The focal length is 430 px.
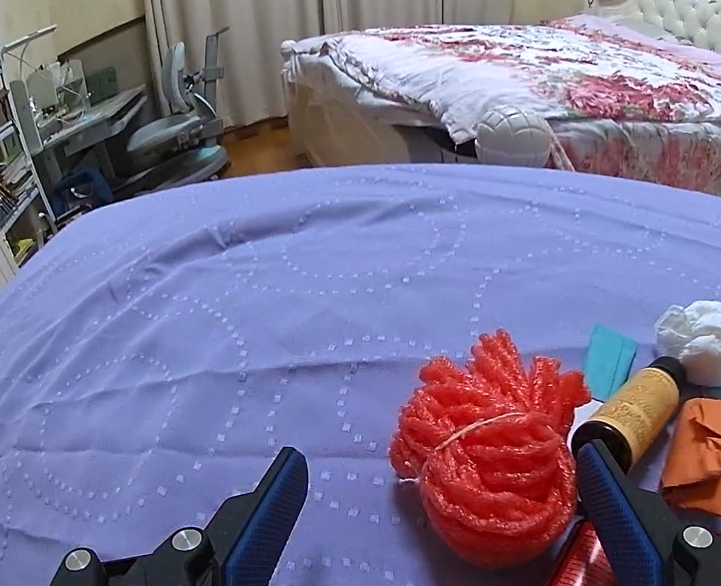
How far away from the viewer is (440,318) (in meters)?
0.202

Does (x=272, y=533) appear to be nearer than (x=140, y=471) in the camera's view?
Yes

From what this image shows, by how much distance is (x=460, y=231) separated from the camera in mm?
259

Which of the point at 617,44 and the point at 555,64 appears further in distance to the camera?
the point at 617,44

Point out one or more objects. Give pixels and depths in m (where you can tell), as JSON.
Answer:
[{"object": "purple counter", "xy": [270, 322], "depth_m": 0.217}, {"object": "brown bottle", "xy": [639, 405], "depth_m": 0.119}, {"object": "orange wrapper", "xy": [708, 460], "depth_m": 0.094}, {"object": "white paper ball", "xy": [708, 342], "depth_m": 0.129}, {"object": "orange foam net", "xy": [491, 453]}]

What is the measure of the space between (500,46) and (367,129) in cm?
44.3

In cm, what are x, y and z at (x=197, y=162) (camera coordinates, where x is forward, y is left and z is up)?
(203.2, 86.9, 68.8)

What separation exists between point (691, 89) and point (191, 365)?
3.412 ft

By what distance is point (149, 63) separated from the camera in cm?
211.8

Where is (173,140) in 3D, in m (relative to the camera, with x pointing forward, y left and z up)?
(1.868, 0.951, 0.762)

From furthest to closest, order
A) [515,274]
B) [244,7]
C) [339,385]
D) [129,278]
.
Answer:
[244,7] → [129,278] → [515,274] → [339,385]

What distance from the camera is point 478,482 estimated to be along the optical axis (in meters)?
0.097

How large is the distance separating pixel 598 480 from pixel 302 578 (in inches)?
3.90

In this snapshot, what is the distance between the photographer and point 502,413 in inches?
4.21

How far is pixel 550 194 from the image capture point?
28.6 centimetres

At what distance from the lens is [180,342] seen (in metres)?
0.215

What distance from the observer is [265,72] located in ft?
7.852

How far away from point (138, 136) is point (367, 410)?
2.286 m
